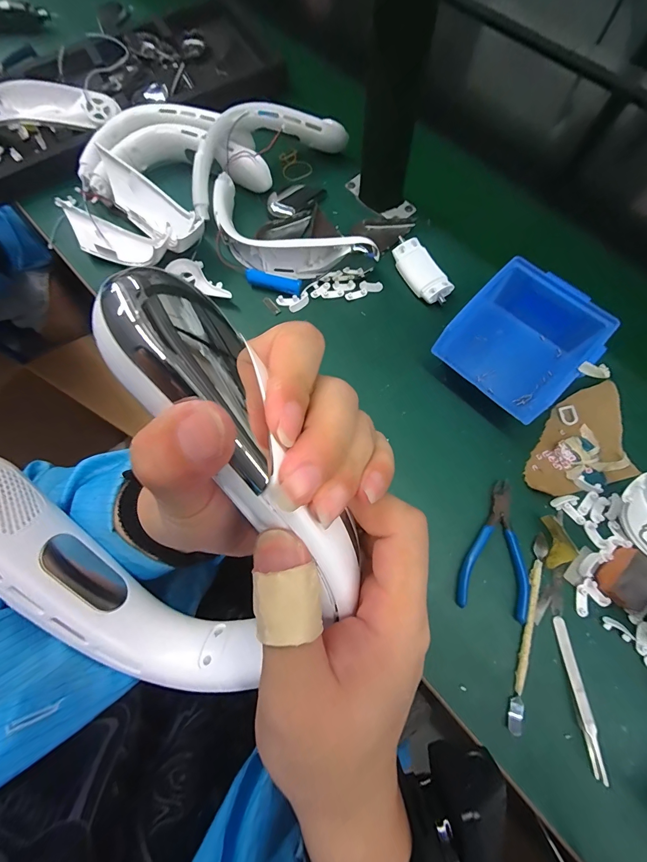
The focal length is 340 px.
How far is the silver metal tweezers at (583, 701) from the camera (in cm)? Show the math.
Edges: (558, 615), (604, 786)
Physical size parallel to the image plane ~ 14.9 cm
Apparent size = sqrt((604 - 558)**2 + (786 - 615)**2) = 177 px
Distance = focal length * physical size / apparent size = 340 * 14.9 / 177 = 28.6 cm
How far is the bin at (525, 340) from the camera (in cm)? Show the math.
Edges: (569, 283), (482, 394)
Physical size parallel to the image plane ~ 14.5 cm
Apparent size = sqrt((569 - 482)**2 + (394 - 283)**2) = 141 px
Distance = focal length * physical size / apparent size = 340 * 14.5 / 141 = 35.0 cm
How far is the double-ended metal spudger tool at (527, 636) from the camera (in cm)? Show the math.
Edges: (541, 534), (512, 735)
Physical size parallel to the image plane ~ 18.1 cm
Apparent size = sqrt((541 - 512)**2 + (735 - 534)**2) = 203 px
Distance = focal length * physical size / apparent size = 340 * 18.1 / 203 = 30.3 cm
